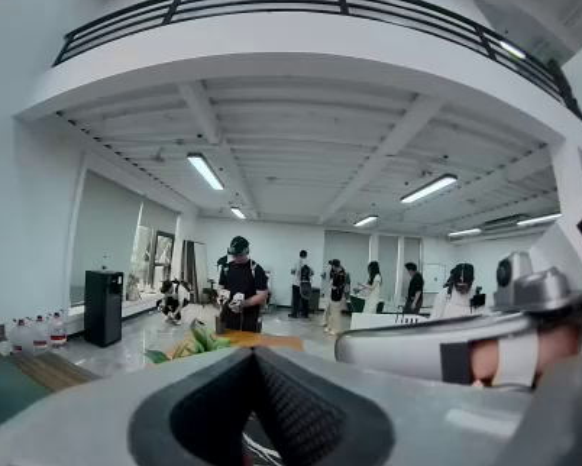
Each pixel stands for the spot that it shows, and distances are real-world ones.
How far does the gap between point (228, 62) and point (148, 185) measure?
3.573m

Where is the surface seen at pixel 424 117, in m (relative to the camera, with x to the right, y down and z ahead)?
(1.133, -0.948, 1.621)

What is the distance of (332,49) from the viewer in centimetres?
109.1

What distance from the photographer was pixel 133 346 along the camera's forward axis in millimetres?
2355

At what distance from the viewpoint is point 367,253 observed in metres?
4.876

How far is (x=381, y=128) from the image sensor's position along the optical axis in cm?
213.0

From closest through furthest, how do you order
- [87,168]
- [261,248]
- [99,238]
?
[87,168] → [99,238] → [261,248]

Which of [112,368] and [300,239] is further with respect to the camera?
[300,239]

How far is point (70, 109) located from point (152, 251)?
10.862ft

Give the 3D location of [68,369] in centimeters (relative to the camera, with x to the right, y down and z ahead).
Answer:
(-211.4, 135.2, 123.0)

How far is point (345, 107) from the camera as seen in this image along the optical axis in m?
1.871

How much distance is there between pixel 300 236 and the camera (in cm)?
496.1

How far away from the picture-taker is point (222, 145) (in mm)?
2269

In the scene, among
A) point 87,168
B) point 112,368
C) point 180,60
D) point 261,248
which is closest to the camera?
point 180,60

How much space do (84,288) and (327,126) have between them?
3976mm

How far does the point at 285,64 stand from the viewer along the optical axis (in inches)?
45.93

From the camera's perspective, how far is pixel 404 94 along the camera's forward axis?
1618mm

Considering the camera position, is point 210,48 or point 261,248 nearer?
point 210,48

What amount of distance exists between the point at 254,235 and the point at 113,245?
2.946 meters

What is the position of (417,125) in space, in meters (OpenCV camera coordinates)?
(1.128, -0.937, 1.741)

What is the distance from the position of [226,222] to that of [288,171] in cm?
231.7

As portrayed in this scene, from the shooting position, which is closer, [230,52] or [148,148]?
[230,52]

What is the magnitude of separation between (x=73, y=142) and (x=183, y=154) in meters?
1.520
